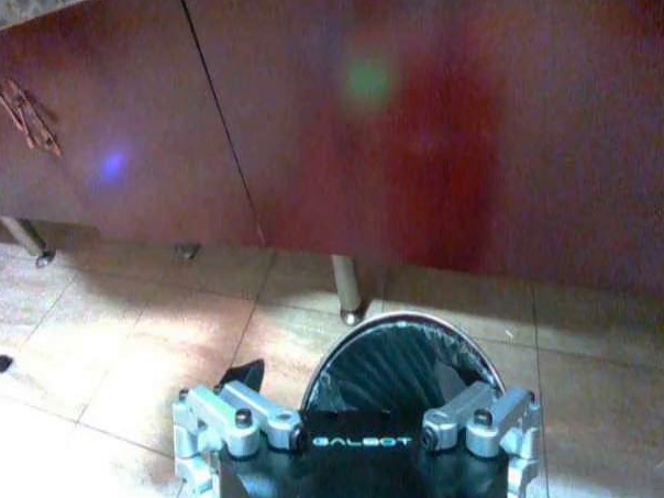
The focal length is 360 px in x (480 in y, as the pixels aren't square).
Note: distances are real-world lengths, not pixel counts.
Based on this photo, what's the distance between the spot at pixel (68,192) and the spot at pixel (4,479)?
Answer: 47.5 cm
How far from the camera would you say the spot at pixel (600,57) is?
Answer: 36.0 cm
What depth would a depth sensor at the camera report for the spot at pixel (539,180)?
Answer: 45.1 cm
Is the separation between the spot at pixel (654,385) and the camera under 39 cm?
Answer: no
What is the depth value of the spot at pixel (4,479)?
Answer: 75.5 cm
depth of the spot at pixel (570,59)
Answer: 36.8 cm
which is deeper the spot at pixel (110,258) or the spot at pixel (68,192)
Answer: the spot at pixel (110,258)
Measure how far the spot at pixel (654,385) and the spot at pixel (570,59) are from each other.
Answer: 52.9 cm
